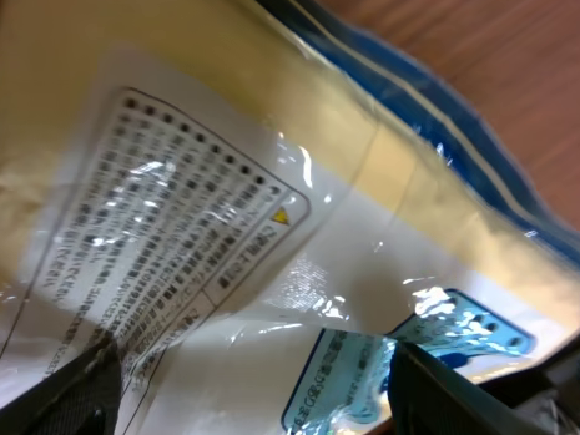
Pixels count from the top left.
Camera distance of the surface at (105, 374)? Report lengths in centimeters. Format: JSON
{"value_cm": 8}
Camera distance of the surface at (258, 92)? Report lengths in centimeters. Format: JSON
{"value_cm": 7}
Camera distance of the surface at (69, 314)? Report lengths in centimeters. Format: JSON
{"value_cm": 8}
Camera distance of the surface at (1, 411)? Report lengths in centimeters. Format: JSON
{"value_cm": 6}
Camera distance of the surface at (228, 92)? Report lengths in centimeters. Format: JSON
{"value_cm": 7}
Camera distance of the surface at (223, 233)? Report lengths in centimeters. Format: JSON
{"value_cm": 8}
